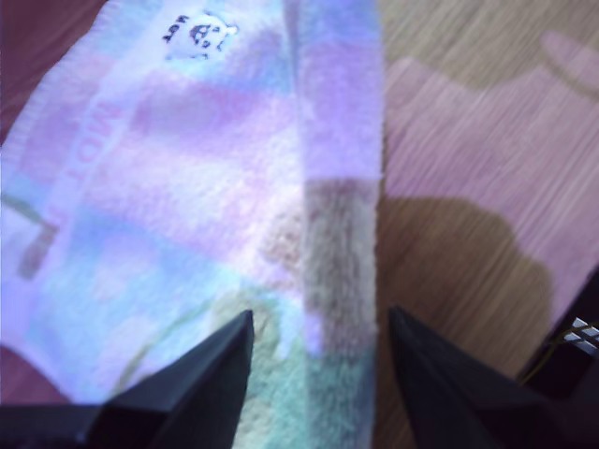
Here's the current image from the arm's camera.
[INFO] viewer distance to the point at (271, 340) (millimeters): 160
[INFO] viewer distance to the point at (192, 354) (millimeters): 101
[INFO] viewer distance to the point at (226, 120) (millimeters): 199
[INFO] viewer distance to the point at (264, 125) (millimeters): 191
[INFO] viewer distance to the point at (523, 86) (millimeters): 173
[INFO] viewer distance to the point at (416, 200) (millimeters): 171
